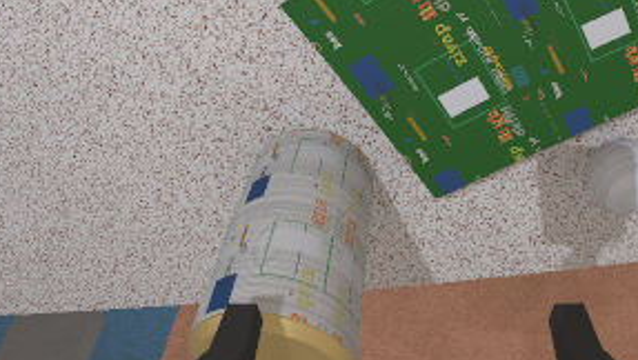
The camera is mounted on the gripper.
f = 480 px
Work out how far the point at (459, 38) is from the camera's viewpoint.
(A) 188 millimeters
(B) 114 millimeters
A
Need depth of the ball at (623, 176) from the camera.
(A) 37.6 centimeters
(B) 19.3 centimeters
B
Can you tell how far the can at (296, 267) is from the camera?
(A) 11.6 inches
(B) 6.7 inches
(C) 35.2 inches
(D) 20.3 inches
B
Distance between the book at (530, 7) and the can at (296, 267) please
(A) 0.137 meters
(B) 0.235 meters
A
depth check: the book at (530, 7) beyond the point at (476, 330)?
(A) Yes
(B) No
B
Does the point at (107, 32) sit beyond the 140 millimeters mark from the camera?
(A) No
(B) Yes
B
